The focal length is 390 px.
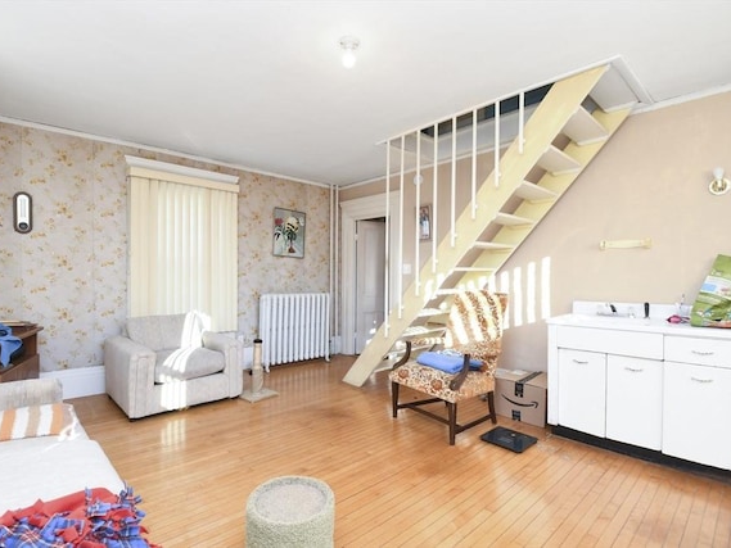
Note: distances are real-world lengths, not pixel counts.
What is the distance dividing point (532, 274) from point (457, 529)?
245 cm

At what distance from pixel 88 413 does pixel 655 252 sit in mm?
4663

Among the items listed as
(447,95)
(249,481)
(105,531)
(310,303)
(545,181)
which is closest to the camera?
(105,531)

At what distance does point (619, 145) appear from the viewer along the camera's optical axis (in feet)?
10.4

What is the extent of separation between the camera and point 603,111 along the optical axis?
3116 mm

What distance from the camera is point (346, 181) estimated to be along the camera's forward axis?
543 centimetres

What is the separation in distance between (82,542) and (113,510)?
4.7 inches

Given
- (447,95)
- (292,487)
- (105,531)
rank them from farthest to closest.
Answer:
(447,95), (292,487), (105,531)

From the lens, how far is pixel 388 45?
7.23ft

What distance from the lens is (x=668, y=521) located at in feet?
6.30

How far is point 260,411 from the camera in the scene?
10.9ft

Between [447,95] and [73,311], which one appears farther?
[73,311]

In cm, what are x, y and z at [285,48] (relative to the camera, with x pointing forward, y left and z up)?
(221, 46, 130)

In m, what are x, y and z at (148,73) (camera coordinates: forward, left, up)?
(2.47, 1.42, 1.30)

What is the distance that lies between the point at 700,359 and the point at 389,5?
2.61 meters

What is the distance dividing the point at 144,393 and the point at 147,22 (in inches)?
101

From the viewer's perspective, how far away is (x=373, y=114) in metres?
3.16

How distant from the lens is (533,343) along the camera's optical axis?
362 centimetres

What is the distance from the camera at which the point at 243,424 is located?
303 cm

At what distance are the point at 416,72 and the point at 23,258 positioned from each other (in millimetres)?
3583

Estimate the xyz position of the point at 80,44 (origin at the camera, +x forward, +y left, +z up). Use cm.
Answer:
(214, 162, 130)

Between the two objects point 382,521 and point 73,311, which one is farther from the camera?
point 73,311

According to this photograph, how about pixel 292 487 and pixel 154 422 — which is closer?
pixel 292 487
